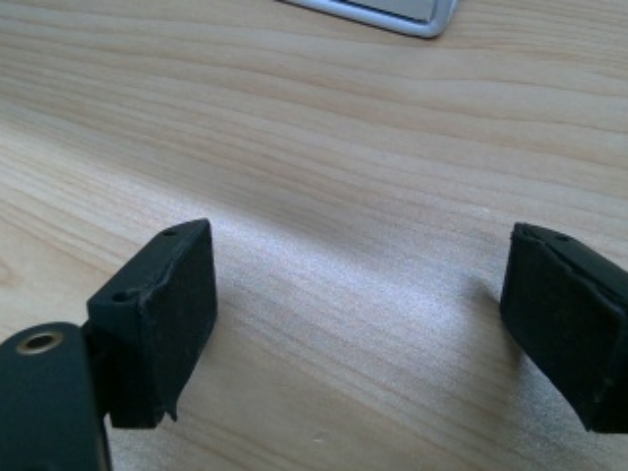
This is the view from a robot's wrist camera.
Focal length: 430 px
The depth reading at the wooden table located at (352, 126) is 13.2 centimeters.
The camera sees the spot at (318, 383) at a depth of 9.7 centimeters.
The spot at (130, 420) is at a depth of 6.7 centimeters.
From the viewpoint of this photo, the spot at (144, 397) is 6.5 centimeters away.
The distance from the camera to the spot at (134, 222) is 11.7 centimeters.
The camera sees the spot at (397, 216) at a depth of 11.7 centimeters.
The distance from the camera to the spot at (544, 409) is 9.3 centimeters.
